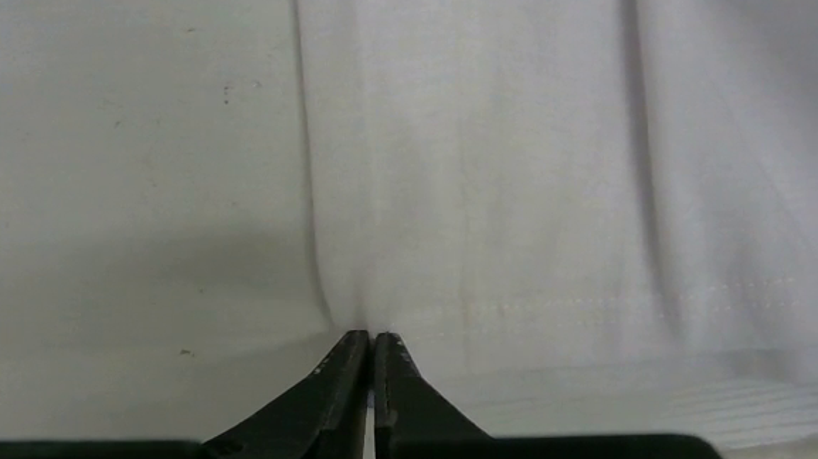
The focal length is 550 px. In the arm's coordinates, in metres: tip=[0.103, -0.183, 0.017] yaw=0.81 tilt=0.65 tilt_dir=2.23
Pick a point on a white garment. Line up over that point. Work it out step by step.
White garment: at (583, 140)
Spot straight below the gripper: (366, 330)
Gap right in the image ≈ 0.060 m
Gap up in the image ≈ 0.053 m
Image right, in the arm's axes = (cos(yaw), sin(yaw)) = (cos(0.81), sin(0.81)) = (0.689, 0.724)
Image up, in the arm's axes = (-sin(yaw), cos(yaw)) = (-0.724, 0.689)
Move = gap right × image right + gap up × image up = 0.060 × (0.689, 0.724) + 0.053 × (-0.724, 0.689) = (0.003, 0.080) m
Goal = tip + move = (0.103, -0.183) + (0.003, 0.080) = (0.106, -0.103) m
Length of the move = √(0.003² + 0.080²) = 0.080 m
Lined up already (within 0.02 m)? 0.080 ≥ 0.02, so no
